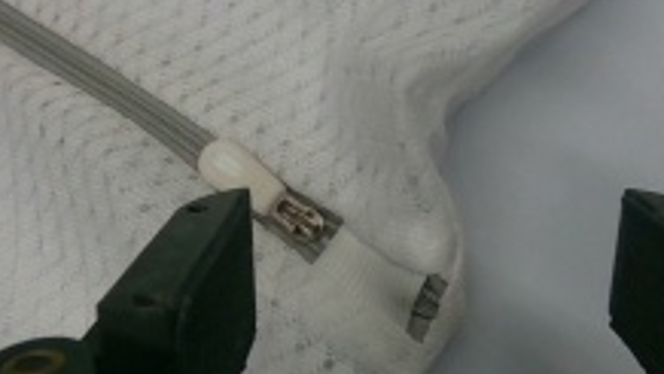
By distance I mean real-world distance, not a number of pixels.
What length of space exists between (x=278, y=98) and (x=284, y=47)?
0.011 m

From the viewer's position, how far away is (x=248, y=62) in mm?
137

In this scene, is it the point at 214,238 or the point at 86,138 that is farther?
the point at 86,138

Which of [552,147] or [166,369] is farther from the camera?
[552,147]

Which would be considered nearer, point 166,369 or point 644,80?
point 166,369

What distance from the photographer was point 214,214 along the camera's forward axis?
3.45 inches

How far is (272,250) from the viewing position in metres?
0.126

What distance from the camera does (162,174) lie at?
138 millimetres

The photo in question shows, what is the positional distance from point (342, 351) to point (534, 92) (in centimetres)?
7.3

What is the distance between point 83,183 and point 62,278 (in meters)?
0.021

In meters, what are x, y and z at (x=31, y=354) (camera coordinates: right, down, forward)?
(-0.030, 0.017, 0.068)

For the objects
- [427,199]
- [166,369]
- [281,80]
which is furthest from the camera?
[281,80]

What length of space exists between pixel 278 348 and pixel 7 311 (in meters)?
0.064

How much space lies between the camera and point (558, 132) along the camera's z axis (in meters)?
0.143

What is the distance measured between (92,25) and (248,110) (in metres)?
0.048

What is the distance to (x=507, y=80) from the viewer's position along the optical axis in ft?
0.488

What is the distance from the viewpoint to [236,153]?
127mm

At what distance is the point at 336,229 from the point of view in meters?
0.120

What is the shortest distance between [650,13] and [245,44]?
0.090 meters

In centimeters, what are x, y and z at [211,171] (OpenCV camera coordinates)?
(-2.3, -0.3, 12.8)

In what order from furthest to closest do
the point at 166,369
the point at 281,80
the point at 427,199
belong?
the point at 281,80
the point at 427,199
the point at 166,369

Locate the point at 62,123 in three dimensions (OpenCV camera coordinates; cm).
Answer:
(-5.8, -1.4, 14.8)

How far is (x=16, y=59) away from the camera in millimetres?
157
